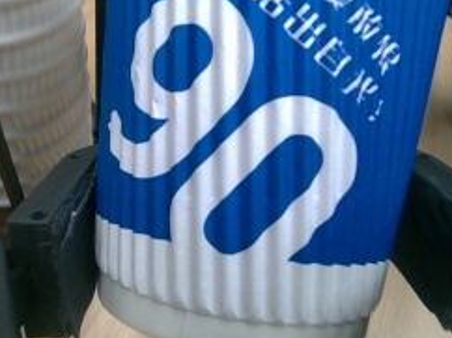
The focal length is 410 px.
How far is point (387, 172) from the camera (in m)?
0.064
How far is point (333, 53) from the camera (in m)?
0.056
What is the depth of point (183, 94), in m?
0.059
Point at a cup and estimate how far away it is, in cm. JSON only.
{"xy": [275, 25], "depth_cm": 5.5}
